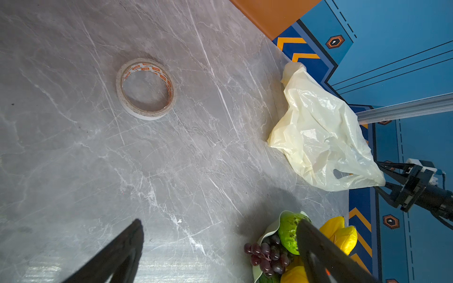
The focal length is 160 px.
Question: Using depth, how far is the bumpy green fruit at pixel x=290, y=220 from the tape roll at pixel x=140, y=64? Round it.
Answer: roughly 0.39m

Question: Which one is farther, camera-wise: the bumpy green fruit at pixel x=290, y=220 or the tape roll at pixel x=140, y=64?
Answer: the bumpy green fruit

Question: What's the actual width across the tape roll at pixel x=140, y=64? Round it.
Answer: roughly 0.09m

